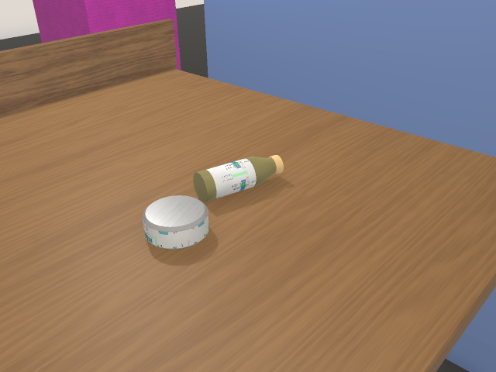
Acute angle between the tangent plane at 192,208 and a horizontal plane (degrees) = 0 deg
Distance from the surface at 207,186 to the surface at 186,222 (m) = 0.095 meters
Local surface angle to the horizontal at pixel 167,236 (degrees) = 90 deg
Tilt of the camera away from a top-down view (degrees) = 61 deg
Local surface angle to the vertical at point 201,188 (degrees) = 0 deg
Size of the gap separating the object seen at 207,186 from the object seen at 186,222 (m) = 0.030 meters
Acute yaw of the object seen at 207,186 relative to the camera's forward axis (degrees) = 59 deg
